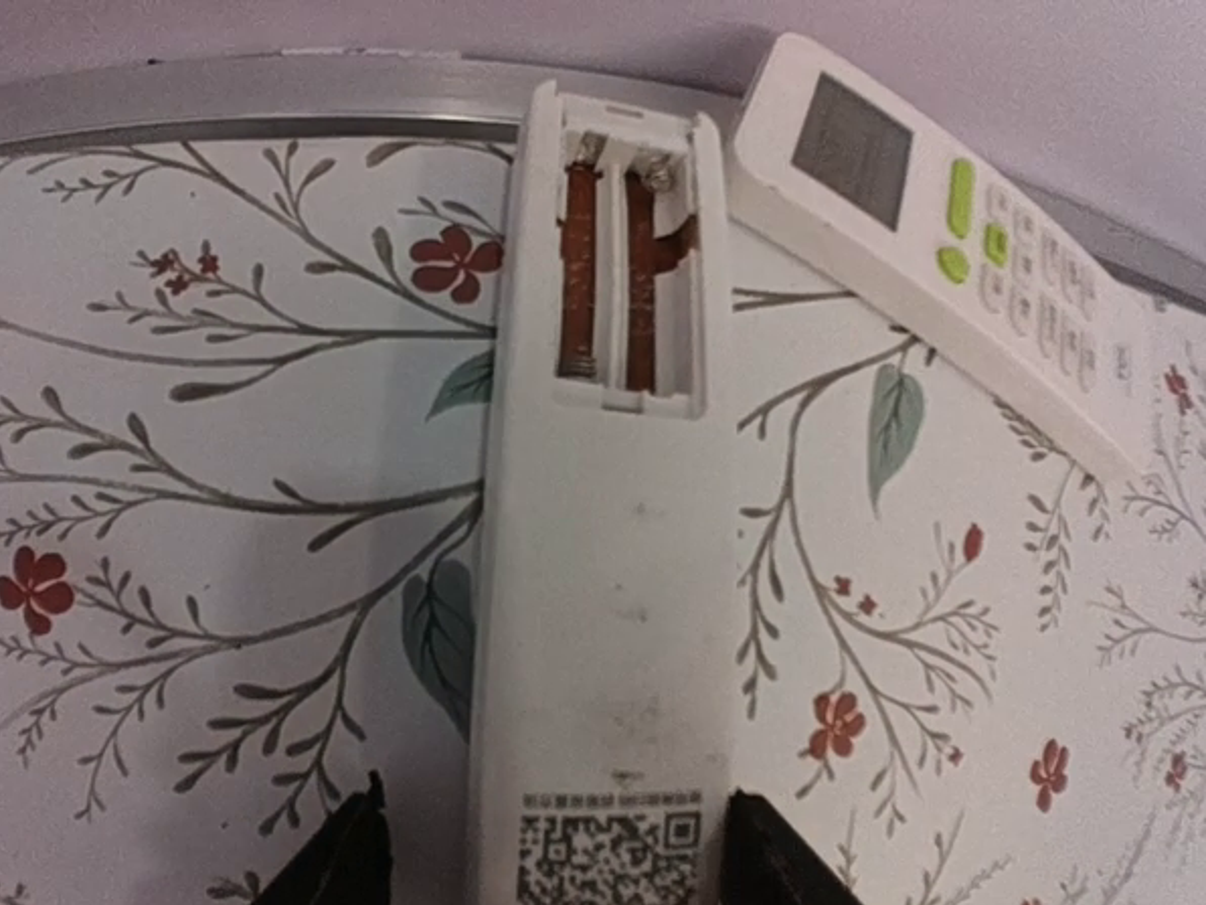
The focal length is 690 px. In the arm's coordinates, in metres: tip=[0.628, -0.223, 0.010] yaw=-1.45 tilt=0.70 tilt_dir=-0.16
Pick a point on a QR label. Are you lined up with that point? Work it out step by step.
QR label: at (610, 887)
Going straight down, the gripper lands at: (555, 826)
Offset right in the image: about 0.003 m
Offset up in the image: about -0.003 m
Image right, in the arm's axes = (cos(yaw), sin(yaw)) = (cos(-1.45), sin(-1.45)) = (0.121, -0.993)
Image up, in the arm's axes = (-sin(yaw), cos(yaw)) = (0.993, 0.121)
Move = offset right * image right + offset up * image up = 0.003 * (0.121, -0.993) + (-0.003) * (0.993, 0.121) = (-0.003, -0.003) m
Target = tip + move = (0.628, -0.223) + (-0.003, -0.003) = (0.625, -0.226) m
Distance to move = sqrt((-0.003)^2 + (-0.003)^2) = 0.004 m
Lined up (within 0.02 m)? 0.004 < 0.02, so yes
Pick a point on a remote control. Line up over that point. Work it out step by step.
Remote control: at (610, 608)
Going straight down, the gripper lands at: (555, 826)
Offset right in the image: about 0.003 m
Offset up in the image: about 0.033 m
Image right, in the arm's axes = (cos(yaw), sin(yaw)) = (cos(-1.45), sin(-1.45)) = (0.121, -0.993)
Image up, in the arm's axes = (-sin(yaw), cos(yaw)) = (0.993, 0.121)
Move = offset right * image right + offset up * image up = 0.003 * (0.121, -0.993) + 0.033 * (0.993, 0.121) = (0.033, 0.001) m
Target = tip + move = (0.628, -0.223) + (0.033, 0.001) = (0.661, -0.222) m
Distance to move = sqrt(0.033^2 + 0.001^2) = 0.033 m
Already lined up (within 0.02 m)? 0.033 >= 0.02, so no
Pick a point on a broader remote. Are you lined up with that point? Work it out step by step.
Broader remote: at (943, 223)
Going straight down, the gripper lands at: (555, 826)
Offset right in the image: about 0.085 m
Offset up in the image: about 0.114 m
Image right, in the arm's axes = (cos(yaw), sin(yaw)) = (cos(-1.45), sin(-1.45)) = (0.121, -0.993)
Image up, in the arm's axes = (-sin(yaw), cos(yaw)) = (0.993, 0.121)
Move = offset right * image right + offset up * image up = 0.085 * (0.121, -0.993) + 0.114 * (0.993, 0.121) = (0.123, -0.071) m
Target = tip + move = (0.628, -0.223) + (0.123, -0.071) = (0.751, -0.294) m
Distance to move = sqrt(0.123^2 + (-0.071)^2) = 0.142 m
Lined up (within 0.02 m)? 0.142 >= 0.02, so no
